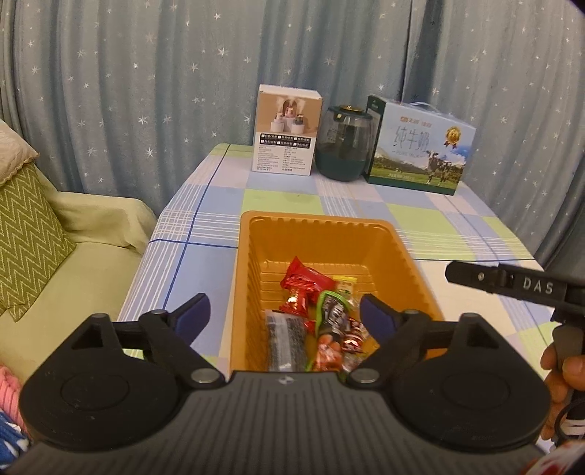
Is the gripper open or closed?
The gripper is open, with its two black fingers apart.
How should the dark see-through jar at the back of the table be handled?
Grip it gently and keep it upright
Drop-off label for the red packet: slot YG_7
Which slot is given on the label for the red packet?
YG_7
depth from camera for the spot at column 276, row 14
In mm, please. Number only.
575
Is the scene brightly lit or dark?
Brightly lit
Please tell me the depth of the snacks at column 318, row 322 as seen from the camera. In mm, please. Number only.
274
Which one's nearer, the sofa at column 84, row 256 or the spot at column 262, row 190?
spot at column 262, row 190
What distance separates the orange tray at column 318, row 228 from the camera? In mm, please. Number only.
370
